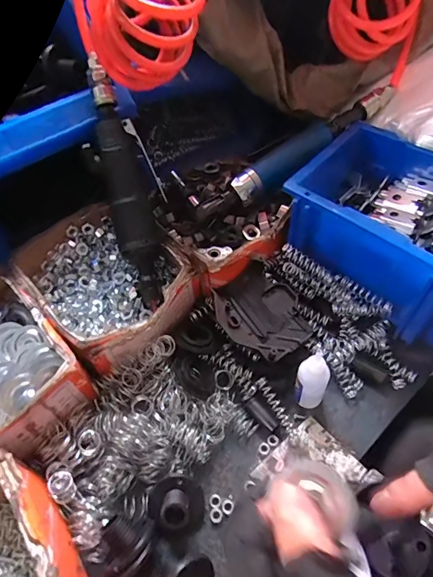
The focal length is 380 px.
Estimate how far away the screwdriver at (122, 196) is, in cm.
37.8
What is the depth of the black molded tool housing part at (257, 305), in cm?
37.3
